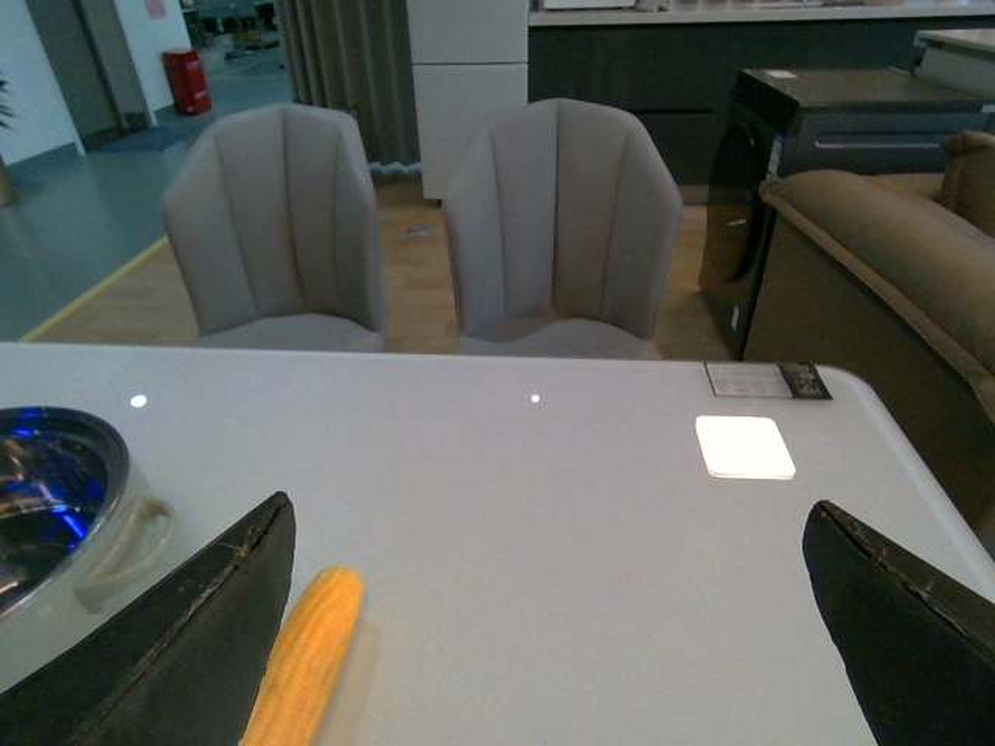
1. The pot @ <84, 544> is the target. How far do I shift sideways and vertically to align in centimeters? Format: JSON Positive means left and up.
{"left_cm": 25.3, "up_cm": -19.7}
2. In this camera frame, is the corn @ <313, 641> above or below where the gripper is pointing, i.e. should it move up or down? Format: JSON
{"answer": "down"}
3. Which side of the fingers is the corn @ <313, 641> on, and how far over in centimeters? Format: JSON Positive means left.
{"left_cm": 13.0}
4. Robot, how far forward along the gripper's pointing direction is the corn @ <313, 641> from your fingertips in centimeters? Format: JSON
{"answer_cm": 18.8}
